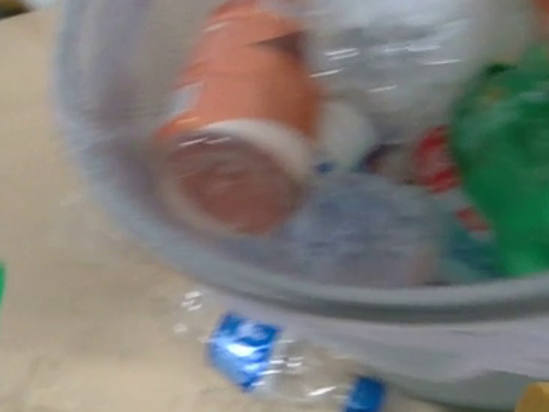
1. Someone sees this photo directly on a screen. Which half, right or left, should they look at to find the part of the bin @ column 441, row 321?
Right.
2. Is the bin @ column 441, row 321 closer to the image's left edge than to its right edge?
No.
